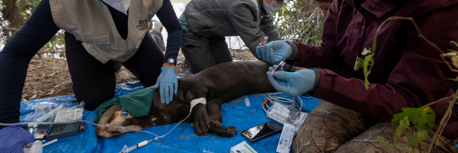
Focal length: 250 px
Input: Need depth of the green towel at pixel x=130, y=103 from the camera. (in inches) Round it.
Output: 39 in
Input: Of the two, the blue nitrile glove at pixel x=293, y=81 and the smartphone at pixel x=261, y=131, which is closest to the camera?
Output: the blue nitrile glove
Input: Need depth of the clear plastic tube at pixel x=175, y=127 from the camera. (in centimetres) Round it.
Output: 102 cm
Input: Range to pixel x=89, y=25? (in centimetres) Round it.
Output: 98 cm
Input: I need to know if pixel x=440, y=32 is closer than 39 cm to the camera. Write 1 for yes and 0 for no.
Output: 0
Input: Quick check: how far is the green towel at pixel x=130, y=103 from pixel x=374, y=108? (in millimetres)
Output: 841 mm
